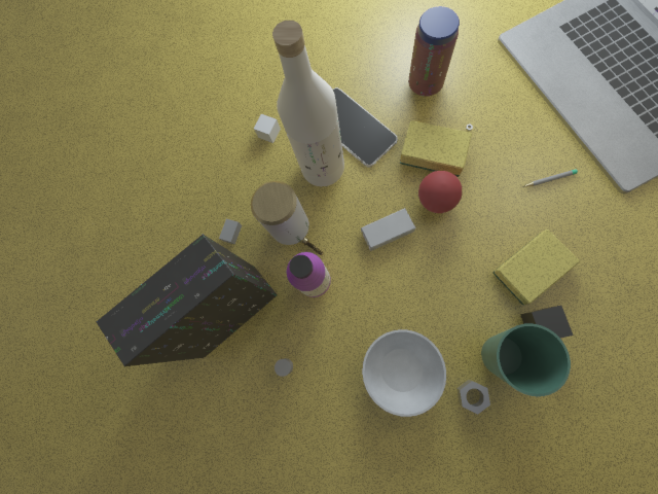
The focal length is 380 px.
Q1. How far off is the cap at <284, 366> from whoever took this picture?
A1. 0.574 meters

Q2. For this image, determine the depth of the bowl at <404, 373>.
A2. 0.569 meters

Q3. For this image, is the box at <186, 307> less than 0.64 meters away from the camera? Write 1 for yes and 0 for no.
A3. 1

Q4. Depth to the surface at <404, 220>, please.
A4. 0.606 meters

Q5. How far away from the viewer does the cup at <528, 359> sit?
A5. 0.538 meters

